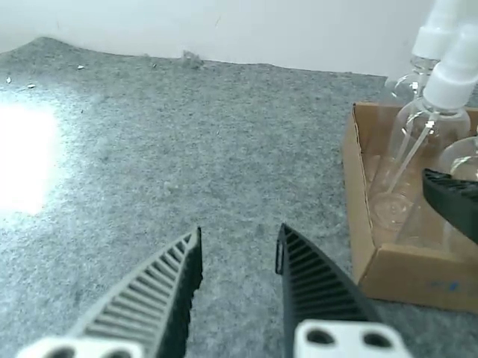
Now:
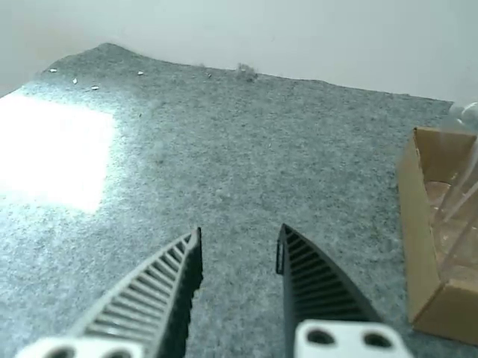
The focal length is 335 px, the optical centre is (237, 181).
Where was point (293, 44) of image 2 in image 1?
[235, 28]
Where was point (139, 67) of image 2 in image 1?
[79, 61]
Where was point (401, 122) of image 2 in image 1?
[344, 100]
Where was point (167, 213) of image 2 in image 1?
[114, 211]
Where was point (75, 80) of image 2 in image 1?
[8, 79]
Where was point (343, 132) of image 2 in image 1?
[289, 114]
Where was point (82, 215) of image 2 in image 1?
[22, 222]
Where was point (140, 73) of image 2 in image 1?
[80, 67]
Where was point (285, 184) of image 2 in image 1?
[234, 170]
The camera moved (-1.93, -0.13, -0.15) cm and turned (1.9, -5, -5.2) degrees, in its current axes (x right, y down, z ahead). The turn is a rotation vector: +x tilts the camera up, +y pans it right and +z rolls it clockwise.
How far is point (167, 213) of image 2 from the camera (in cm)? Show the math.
Match in image 1: (114, 211)
Lens distortion: small
With the camera's turn undone = (114, 211) rotated by (-1.9, 5, 5.2) degrees = (143, 212)
Disparity in x = 143 - 167 = -24 px
Pixels from centre = 143 - 237 = -94 px
Depth = (focal length * move right - pixels from centre * move ahead) / disparity = (335 * (-1.93) - (-94) * (-0.15)) / (-24) = (-646.55 - 14.1) / (-24) = -660.65 / (-24) = 27.5 cm
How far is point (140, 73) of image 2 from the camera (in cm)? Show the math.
Match in image 1: (80, 67)
Lens distortion: small
With the camera's turn undone = (80, 67) rotated by (-1.9, 5, 5.2) degrees = (126, 71)
Disparity in x = 126 - 140 = -14 px
Pixels from centre = 126 - 237 = -111 px
Depth = (focal length * move right - pixels from centre * move ahead) / disparity = (335 * (-1.93) - (-111) * (-0.15)) / (-14) = (-646.55 - 16.65) / (-14) = -663.2 / (-14) = 47.4 cm
